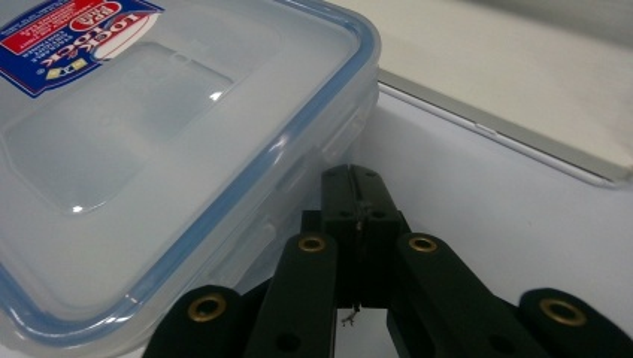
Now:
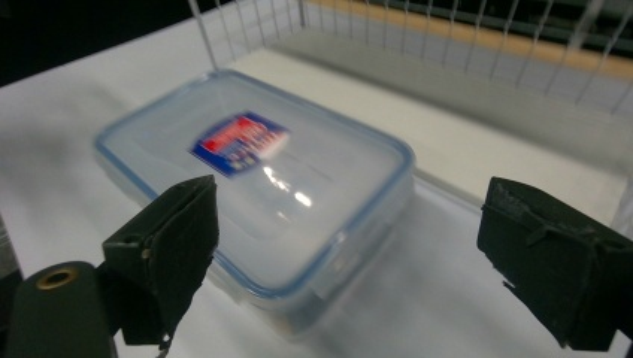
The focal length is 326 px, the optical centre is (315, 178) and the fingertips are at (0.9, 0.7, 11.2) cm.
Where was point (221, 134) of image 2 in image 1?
[39, 22]
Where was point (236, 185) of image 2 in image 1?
[44, 108]
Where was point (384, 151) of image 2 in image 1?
[328, 32]
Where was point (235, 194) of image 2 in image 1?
[38, 124]
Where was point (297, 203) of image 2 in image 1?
[162, 127]
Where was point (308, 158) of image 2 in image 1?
[191, 50]
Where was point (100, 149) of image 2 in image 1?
out of view
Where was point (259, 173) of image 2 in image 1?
[92, 83]
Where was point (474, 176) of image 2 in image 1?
[467, 77]
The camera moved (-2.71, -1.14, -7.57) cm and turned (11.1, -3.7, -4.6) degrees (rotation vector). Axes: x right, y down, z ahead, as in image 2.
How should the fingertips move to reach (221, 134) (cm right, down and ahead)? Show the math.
Same point in image 1: (39, 22)
Lens distortion: small
Corrected for the turn = (39, 22) rotated by (-11.1, 3.7, 4.6) degrees = (100, 81)
Disparity in x = 100 - 221 = -121 px
Pixels from centre = 100 - 315 = -215 px
Depth = (focal length * move right - pixels from centre * move ahead) / disparity = (326 * (-2.71) - (-215) * (-7.57)) / (-121) = (-883.46 - 1627.55) / (-121) = -2511.01 / (-121) = 20.8 cm
Right of the camera = (x - centre x) * depth / focal length = (221 - 315) * 20.8 / 326 = -6.0 cm
Down from the camera = (y - centre y) * depth / focal length = (134 - 178) * 20.8 / 326 = -2.8 cm
From the fingertips = (right, down, depth) - fingertips = (-6.0, -2.8, 20.8) - (0.9, 0.7, 11.2) = (-6.9, -3.5, 9.6) cm
Between the fingers? no
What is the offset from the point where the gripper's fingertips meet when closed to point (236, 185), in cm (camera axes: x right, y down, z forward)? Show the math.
Same point in image 1: (44, 108)
Lens distortion: small
Corrected for the turn = (44, 108) rotated by (-11.1, 3.7, 4.6) degrees = (88, 155)
Disparity in x = 88 - 236 = -148 px
Pixels from centre = 88 - 315 = -227 px
Depth = (focal length * move right - pixels from centre * move ahead) / disparity = (326 * (-2.71) - (-227) * (-7.57)) / (-148) = (-883.46 - 1718.39) / (-148) = -2601.85 / (-148) = 17.6 cm
Right of the camera = (x - centre x) * depth / focal length = (236 - 315) * 17.6 / 326 = -4.3 cm
Down from the camera = (y - centre y) * depth / focal length = (185 - 178) * 17.6 / 326 = 0.4 cm
From the fingertips = (right, down, depth) - fingertips = (-4.3, 0.4, 17.6) - (0.9, 0.7, 11.2) = (-5.2, -0.3, 6.4) cm
Between the fingers? no
